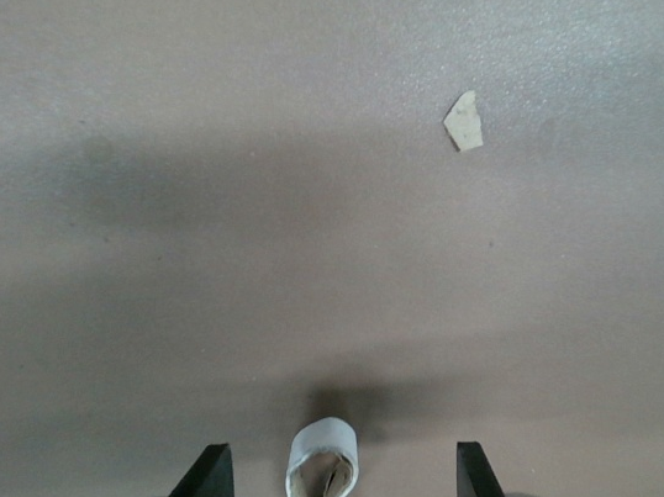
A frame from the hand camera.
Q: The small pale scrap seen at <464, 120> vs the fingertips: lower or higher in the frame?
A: Higher.
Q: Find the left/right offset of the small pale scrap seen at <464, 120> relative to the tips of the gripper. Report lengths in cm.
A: Right 4.0 centimeters.
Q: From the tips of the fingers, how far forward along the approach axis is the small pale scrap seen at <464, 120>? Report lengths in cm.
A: 0.5 centimeters.
